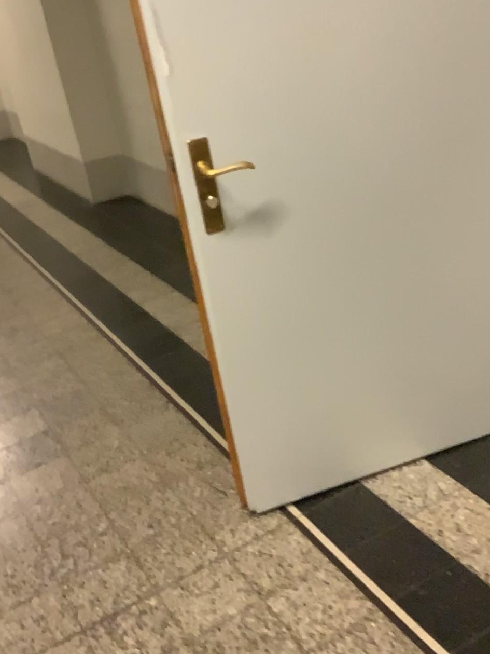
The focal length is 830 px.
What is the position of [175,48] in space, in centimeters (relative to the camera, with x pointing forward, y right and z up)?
(186, -16, 64)

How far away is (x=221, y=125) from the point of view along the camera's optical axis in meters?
1.96

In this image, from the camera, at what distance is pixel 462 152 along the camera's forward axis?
2.16m

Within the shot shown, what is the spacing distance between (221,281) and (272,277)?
0.14 m

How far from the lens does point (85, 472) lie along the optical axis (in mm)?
2744

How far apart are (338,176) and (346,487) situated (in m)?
0.90

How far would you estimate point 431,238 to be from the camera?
2.22 metres

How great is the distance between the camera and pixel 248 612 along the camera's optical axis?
207 centimetres

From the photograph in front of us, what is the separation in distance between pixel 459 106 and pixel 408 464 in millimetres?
1028

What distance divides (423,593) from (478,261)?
2.88ft

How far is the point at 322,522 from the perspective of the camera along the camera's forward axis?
2.31 metres

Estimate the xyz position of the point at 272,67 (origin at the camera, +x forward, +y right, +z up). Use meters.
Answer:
(1.93, 0.06, 0.62)

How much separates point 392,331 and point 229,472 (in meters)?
0.64

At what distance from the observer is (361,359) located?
2.30 meters

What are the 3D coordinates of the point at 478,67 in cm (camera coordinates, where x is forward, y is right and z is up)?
(208, 60, 66)

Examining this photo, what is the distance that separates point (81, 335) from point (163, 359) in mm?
586

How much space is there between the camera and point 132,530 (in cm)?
244

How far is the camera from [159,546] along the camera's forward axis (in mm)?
2351
